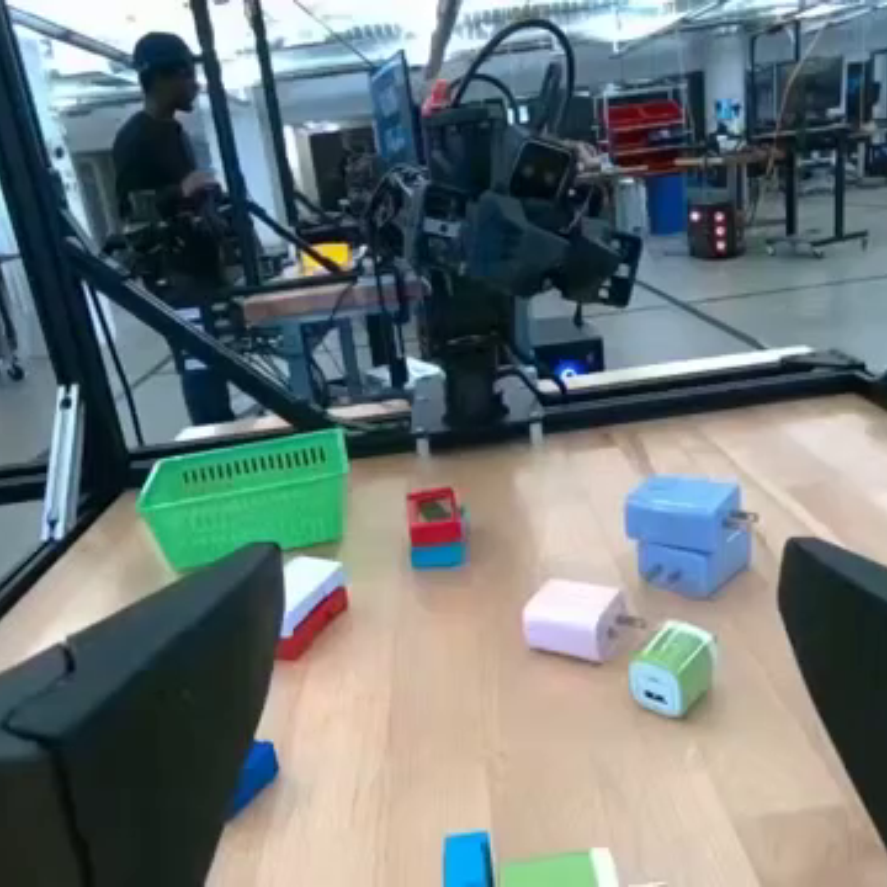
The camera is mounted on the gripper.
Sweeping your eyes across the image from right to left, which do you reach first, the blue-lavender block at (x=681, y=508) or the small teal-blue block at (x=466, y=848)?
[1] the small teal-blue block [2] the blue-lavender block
[2]
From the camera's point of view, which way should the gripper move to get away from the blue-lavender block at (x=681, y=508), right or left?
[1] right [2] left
[2]
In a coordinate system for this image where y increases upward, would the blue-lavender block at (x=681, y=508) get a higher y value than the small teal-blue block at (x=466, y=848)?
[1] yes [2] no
[1]
